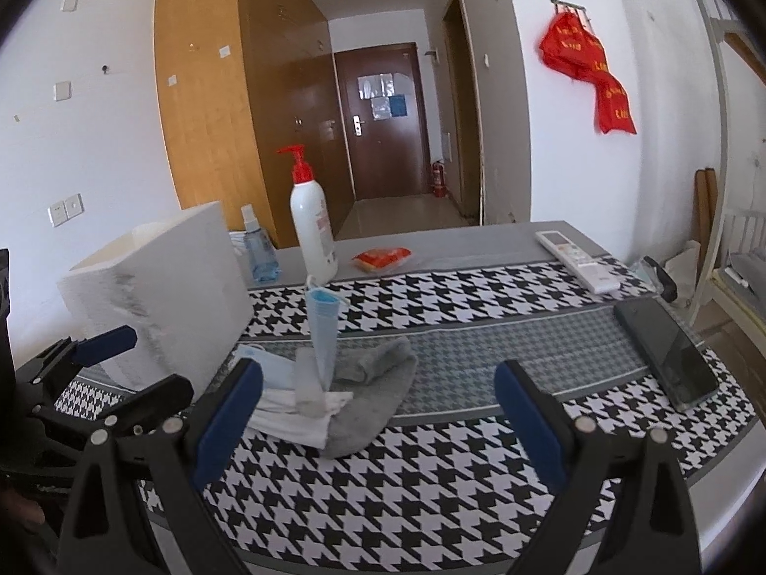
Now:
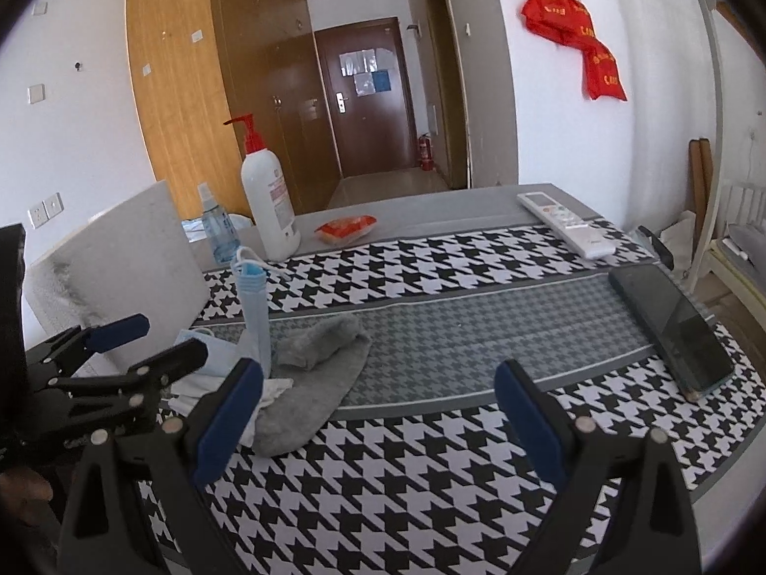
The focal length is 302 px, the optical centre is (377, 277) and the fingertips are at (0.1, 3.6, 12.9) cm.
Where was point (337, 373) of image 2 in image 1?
[391, 387]
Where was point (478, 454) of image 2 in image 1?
[511, 451]
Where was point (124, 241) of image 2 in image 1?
[183, 258]
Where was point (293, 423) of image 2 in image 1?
[358, 428]
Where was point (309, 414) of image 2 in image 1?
[371, 421]
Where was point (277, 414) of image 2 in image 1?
[343, 421]
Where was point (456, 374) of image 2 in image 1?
[490, 388]
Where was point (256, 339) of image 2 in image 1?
[324, 357]
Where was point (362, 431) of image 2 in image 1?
[415, 434]
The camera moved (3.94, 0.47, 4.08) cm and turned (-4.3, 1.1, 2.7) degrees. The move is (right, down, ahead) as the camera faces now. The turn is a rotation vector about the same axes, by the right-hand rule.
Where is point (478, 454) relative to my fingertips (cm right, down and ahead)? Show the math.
In image 1: (511, 451)
Lens distortion: too large to triangulate
Depth by eye ≈ 14.3 cm
Right of the camera ≈ 5.7 cm
Down from the camera ≈ 10.1 cm
Offset = (right, down, depth) - fingertips = (5.7, 10.1, 14.3) - (0.1, 3.6, 12.9) = (5.6, 6.5, 1.4) cm
Between the fingers? no
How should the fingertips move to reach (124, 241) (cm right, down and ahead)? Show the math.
In image 1: (183, 258)
Lens distortion: too large to triangulate
Depth by eye ≈ 20.2 cm
Right of the camera ≈ -23.2 cm
Down from the camera ≈ -3.2 cm
Offset = (right, down, depth) - fingertips = (-23.2, -3.2, 20.2) - (0.1, 3.6, 12.9) = (-23.3, -6.8, 7.3) cm
Between the fingers? no
